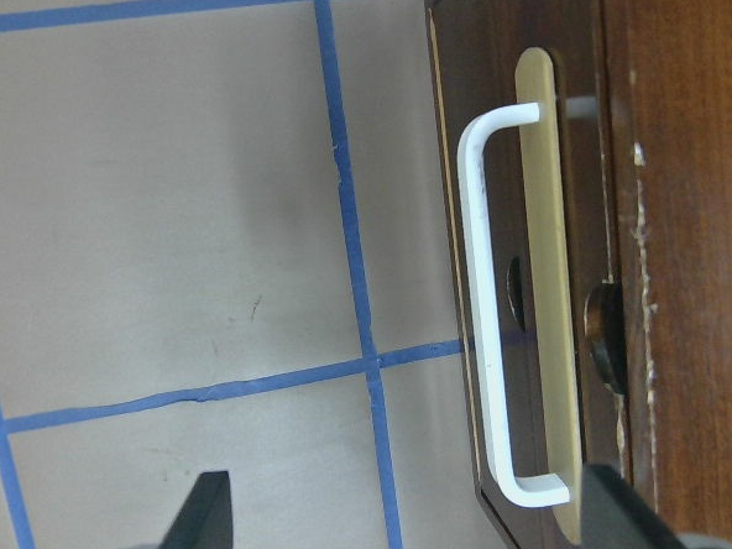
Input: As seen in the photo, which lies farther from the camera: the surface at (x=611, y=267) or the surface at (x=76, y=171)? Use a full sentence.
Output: Seen from the camera, of the surface at (x=611, y=267) and the surface at (x=76, y=171) the further one is the surface at (x=76, y=171).
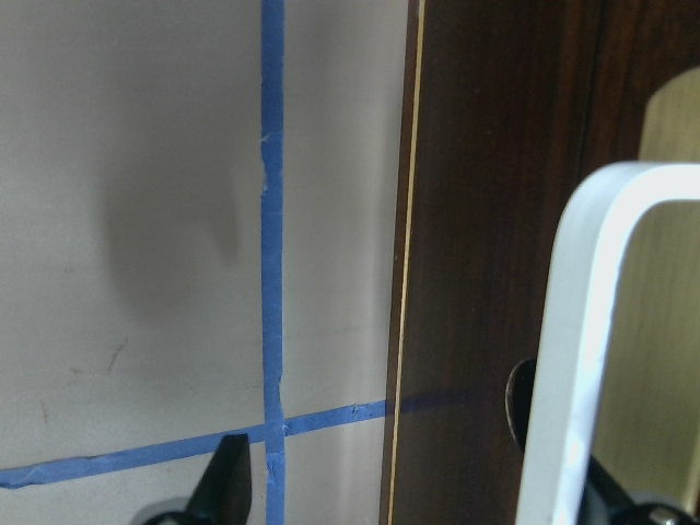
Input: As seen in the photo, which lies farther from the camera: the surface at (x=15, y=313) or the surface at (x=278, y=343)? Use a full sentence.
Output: Seen from the camera, of the surface at (x=15, y=313) and the surface at (x=278, y=343) the further one is the surface at (x=278, y=343).
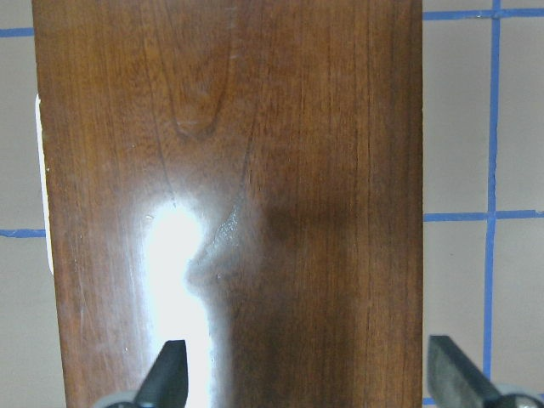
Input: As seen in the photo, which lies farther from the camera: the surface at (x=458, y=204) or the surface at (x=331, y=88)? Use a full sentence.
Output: Seen from the camera, of the surface at (x=458, y=204) and the surface at (x=331, y=88) the further one is the surface at (x=458, y=204).
